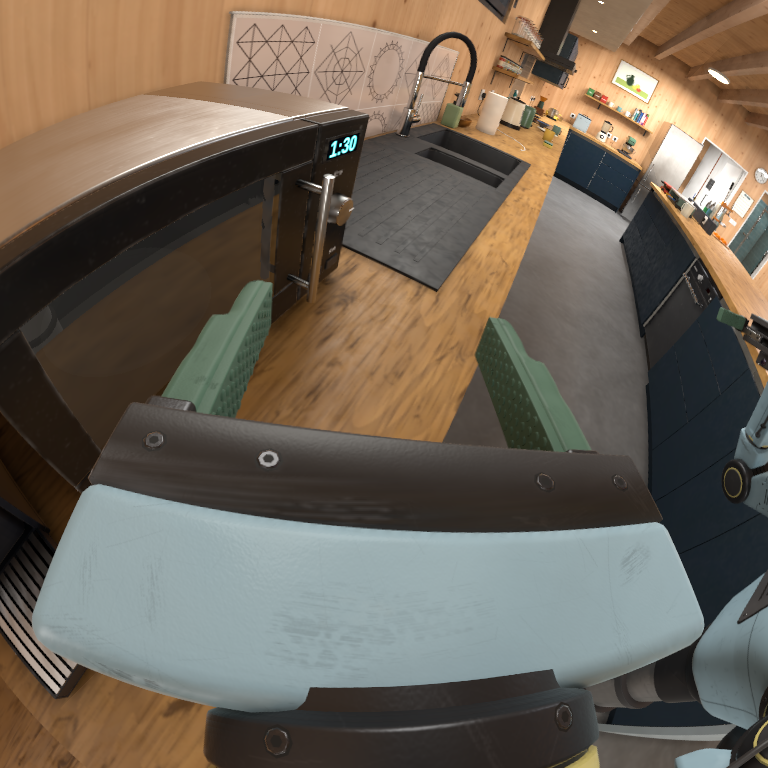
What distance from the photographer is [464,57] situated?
1427 millimetres

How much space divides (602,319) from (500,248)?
2.252 meters

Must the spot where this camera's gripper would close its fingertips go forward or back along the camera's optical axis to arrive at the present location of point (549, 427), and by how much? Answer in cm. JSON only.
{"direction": "back", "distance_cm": 4.9}

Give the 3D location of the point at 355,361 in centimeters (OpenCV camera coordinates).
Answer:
(-3.8, -3.0, 50.5)

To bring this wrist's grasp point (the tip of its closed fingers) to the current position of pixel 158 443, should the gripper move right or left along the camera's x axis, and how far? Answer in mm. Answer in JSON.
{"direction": "left", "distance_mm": 36}

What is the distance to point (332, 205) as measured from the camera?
1.446ft

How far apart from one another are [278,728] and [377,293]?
1.984 feet

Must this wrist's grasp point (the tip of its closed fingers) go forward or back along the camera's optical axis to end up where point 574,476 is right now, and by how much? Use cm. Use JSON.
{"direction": "back", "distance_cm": 8.2}

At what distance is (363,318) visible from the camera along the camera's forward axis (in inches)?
22.04

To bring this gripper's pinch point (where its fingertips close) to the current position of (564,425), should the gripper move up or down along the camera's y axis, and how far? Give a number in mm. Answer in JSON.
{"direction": "down", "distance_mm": 38}

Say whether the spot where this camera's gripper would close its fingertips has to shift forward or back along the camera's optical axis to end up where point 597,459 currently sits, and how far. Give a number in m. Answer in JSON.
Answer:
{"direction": "back", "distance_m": 0.076}

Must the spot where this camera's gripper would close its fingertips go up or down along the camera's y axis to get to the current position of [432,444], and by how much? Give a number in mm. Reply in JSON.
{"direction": "down", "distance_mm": 37}

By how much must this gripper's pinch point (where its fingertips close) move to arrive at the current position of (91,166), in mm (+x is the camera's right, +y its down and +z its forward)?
(-229, -145, 51)

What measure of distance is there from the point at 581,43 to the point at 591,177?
2.377m

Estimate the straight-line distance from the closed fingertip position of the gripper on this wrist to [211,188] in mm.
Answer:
219

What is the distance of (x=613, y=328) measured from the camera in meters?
2.534

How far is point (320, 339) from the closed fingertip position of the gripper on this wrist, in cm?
37.6

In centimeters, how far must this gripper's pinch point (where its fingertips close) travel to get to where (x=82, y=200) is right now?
22.0

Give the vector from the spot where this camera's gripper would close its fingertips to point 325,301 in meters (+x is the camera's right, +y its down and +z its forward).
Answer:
(-0.087, -0.099, 0.414)

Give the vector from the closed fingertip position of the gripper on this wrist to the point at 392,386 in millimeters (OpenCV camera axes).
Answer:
(13, 29, 343)
